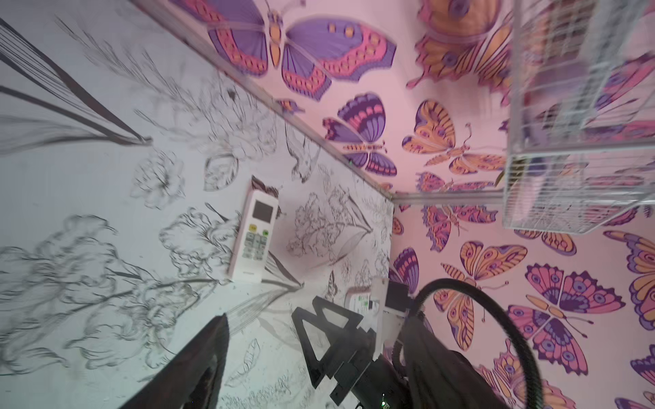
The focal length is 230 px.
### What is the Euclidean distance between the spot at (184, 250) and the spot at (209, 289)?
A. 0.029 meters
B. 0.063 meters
B

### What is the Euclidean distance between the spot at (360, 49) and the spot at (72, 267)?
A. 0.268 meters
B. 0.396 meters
B

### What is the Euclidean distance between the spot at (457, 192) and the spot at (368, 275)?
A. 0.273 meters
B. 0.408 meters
B

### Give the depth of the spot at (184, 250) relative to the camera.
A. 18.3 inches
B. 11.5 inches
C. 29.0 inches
B

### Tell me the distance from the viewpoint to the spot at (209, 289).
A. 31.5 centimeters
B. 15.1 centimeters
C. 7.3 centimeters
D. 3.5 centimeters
A

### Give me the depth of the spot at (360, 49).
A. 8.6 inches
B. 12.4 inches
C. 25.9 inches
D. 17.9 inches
B

